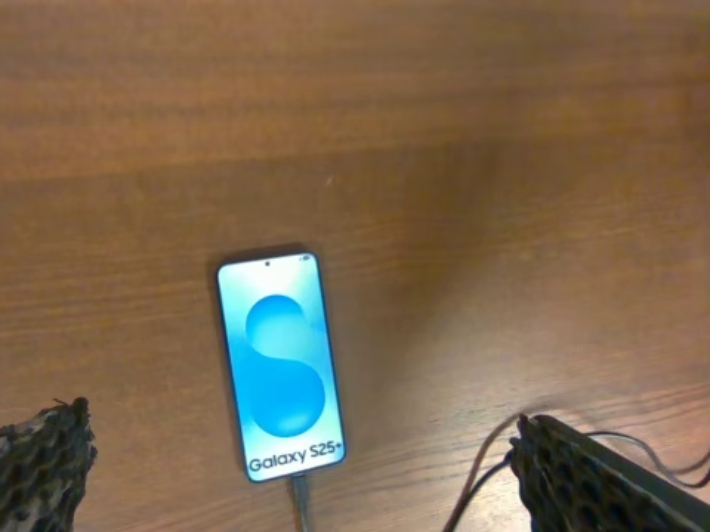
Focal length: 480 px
> How far should the jaws open to grab the phone at (269, 287)?
72 millimeters
> longest dimension the phone at (269, 287)
157 millimeters
